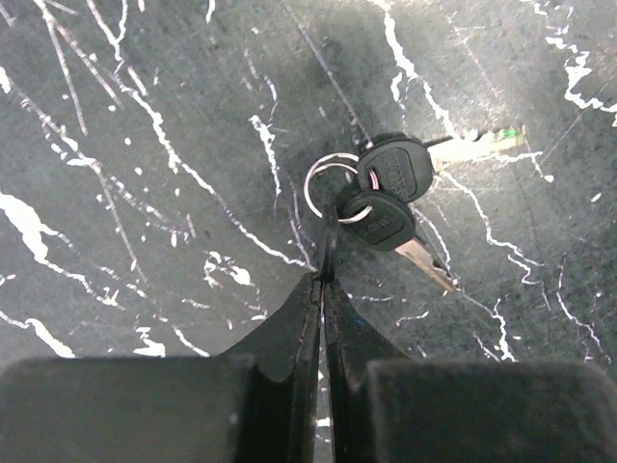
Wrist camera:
<question>Where along the depth axis is the spot at pixel 274,64, counting from the camera? No need to be exact.</question>
<answer>About 0.13 m.</answer>
<question>Find the distance between the spot at pixel 174,138 and the camera. No need to be exact.</question>
<answer>About 0.14 m.</answer>
<question>Report the depth value at the spot at pixel 482,357. No need to be exact.</question>
<answer>About 0.16 m.</answer>
